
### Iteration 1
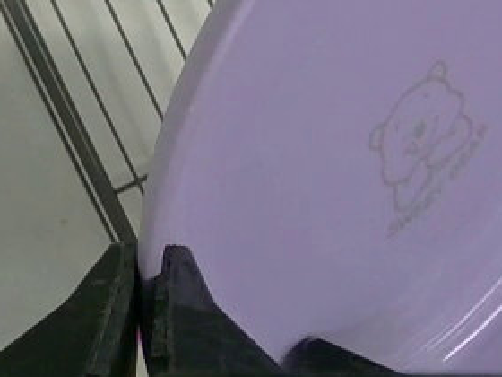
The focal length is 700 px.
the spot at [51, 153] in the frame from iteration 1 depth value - 421 millimetres

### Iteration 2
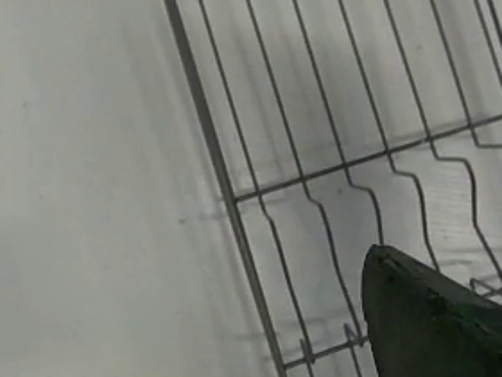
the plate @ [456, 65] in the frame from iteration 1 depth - 184 millimetres
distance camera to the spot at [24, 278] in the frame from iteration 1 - 414 millimetres
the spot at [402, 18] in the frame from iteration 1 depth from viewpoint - 164 millimetres
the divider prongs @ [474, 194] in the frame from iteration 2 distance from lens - 496 millimetres
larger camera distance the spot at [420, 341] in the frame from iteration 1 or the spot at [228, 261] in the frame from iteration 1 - the spot at [420, 341] in the frame from iteration 1
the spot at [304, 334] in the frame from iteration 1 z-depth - 195 millimetres
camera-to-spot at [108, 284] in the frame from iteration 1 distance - 115 millimetres
